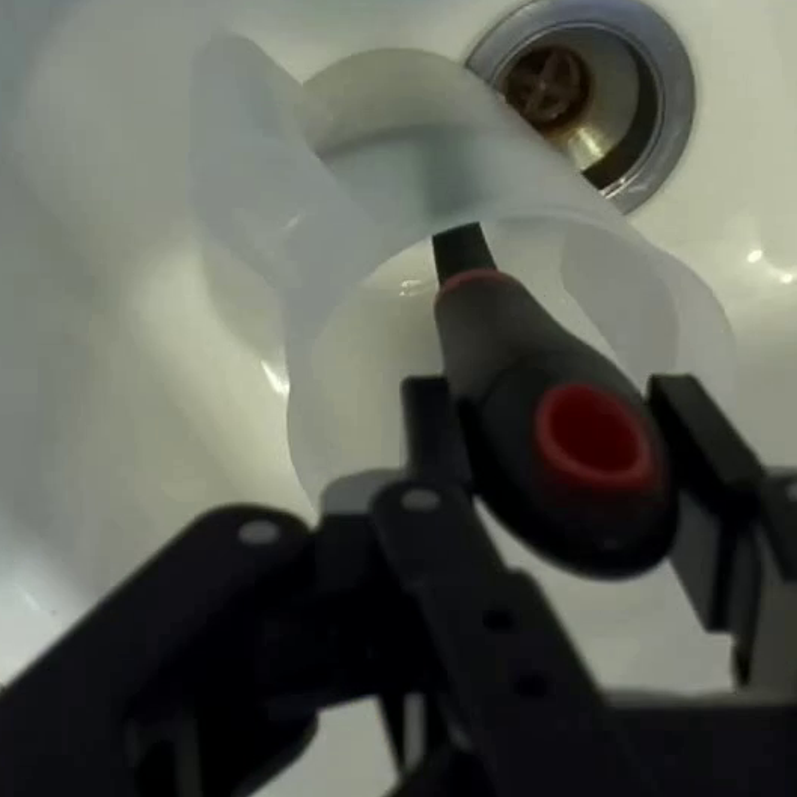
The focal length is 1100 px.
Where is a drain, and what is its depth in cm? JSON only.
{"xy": [582, 58], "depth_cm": 47.9}
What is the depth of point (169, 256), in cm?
49.1
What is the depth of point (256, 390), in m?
0.53
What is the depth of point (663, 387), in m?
0.16
